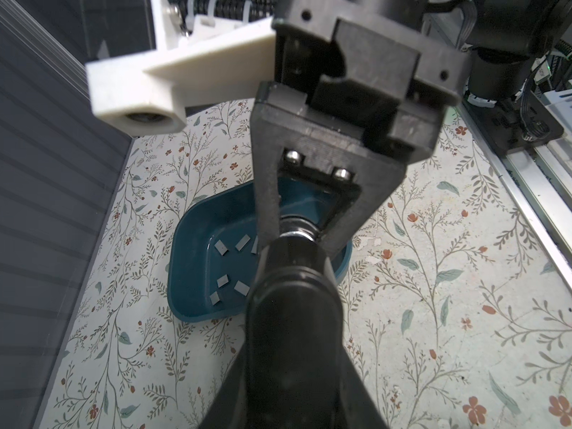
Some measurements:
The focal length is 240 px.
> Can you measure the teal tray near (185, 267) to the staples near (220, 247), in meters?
0.061
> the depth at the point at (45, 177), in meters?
0.495
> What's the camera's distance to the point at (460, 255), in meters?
0.271
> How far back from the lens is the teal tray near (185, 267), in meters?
0.351
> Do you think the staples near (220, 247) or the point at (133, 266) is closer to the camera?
staples near (220, 247)
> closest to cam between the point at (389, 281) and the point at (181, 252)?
point at (389, 281)
